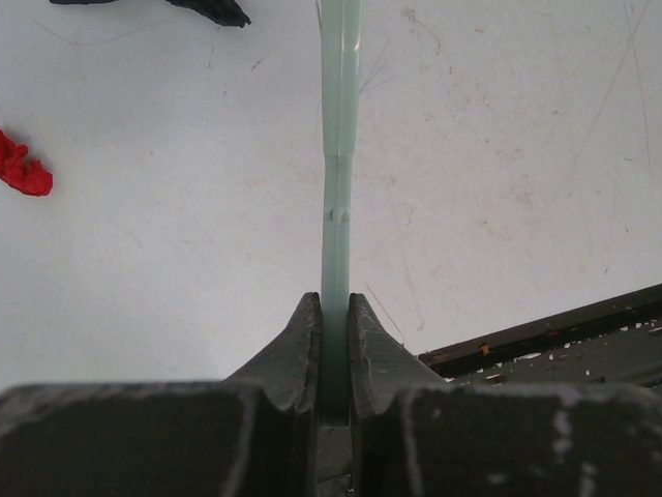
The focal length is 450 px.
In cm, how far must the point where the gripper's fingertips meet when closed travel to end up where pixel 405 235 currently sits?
22.3

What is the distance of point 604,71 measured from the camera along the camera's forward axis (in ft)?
1.15

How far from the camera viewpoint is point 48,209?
0.35m

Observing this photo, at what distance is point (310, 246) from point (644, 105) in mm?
300

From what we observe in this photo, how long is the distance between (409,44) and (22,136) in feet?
0.99

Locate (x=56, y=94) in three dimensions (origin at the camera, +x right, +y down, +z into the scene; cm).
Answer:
(-20.4, -11.4, 33.5)

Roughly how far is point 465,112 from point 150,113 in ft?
0.80

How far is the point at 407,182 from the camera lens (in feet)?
1.17

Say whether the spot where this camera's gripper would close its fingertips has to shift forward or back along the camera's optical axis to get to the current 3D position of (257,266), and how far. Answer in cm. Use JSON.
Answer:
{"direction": "forward", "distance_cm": 21.1}

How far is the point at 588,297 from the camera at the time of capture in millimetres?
378

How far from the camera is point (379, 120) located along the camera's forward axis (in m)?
0.35

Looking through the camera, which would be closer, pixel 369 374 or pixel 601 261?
pixel 369 374

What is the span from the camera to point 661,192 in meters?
0.37

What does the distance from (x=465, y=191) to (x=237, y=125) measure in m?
0.19

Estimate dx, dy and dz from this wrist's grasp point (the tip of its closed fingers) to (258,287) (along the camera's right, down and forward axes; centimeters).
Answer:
(-6.2, 1.3, 21.3)

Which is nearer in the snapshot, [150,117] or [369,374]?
[369,374]

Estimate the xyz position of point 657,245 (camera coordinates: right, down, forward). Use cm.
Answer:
(28.4, -0.2, 37.5)

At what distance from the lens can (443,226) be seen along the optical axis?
0.36m

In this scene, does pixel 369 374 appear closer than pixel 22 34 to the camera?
Yes

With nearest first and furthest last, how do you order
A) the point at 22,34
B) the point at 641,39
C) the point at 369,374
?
the point at 369,374
the point at 22,34
the point at 641,39

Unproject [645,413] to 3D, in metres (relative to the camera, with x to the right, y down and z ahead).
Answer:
(0.025, 0.013, 0.034)

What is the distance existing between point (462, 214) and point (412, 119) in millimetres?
87

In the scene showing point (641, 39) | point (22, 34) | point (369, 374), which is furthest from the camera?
point (641, 39)

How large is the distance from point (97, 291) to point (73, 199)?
0.07 m

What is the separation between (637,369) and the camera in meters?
0.39

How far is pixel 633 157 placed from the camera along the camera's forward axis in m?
0.36

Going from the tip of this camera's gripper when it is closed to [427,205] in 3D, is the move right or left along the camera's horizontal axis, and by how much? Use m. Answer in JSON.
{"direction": "right", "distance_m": 0.076}
